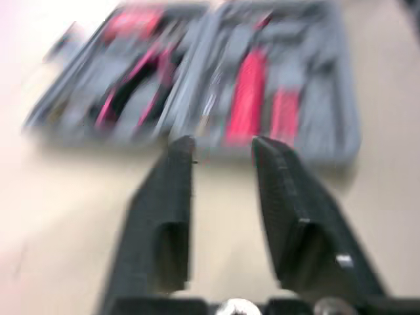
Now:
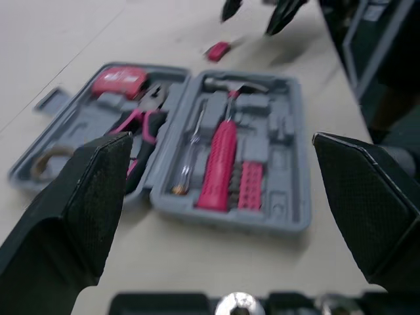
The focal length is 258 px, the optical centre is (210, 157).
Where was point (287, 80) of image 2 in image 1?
[322, 3]
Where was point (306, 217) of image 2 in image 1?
[354, 145]
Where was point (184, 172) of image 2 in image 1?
[207, 109]
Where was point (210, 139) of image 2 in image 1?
[235, 73]
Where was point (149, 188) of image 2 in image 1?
[169, 125]
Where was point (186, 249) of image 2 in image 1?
[213, 188]
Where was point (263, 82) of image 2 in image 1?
[293, 8]
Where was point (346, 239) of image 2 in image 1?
on the gripper
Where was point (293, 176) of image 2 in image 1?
[335, 105]
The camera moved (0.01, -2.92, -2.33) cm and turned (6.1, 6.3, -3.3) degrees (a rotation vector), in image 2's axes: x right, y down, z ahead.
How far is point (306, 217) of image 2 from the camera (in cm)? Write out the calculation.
Same point in image 1: (354, 145)
Lens distortion: small
Without the rotation = (354, 145) rotated by (-6.1, -6.3, 3.3) degrees = (319, 180)
Parallax in y = 180 − 217 = -37 px
Pixels from centre = 180 − 157 = 23 px
Depth = (focal length × move down − pixels from centre × move ahead) / parallax = (258 × (-2.92) − 23 × (-2.33)) / (-37) = (-753.36 − (-53.59)) / (-37) = -699.77 / (-37) = 18.9 cm
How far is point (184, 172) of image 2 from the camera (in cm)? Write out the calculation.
Same point in image 1: (207, 109)
Lens distortion: small
Without the rotation = (207, 109) rotated by (-6.1, -6.3, 3.3) degrees = (181, 136)
Parallax in y = 136 − 172 = -36 px
Pixels from centre = 136 − 157 = -21 px
Depth = (focal length × move down − pixels from centre × move ahead) / parallax = (258 × (-2.92) − (-21) × (-2.33)) / (-36) = (-753.36 − 48.93) / (-36) = -802.29 / (-36) = 22.3 cm
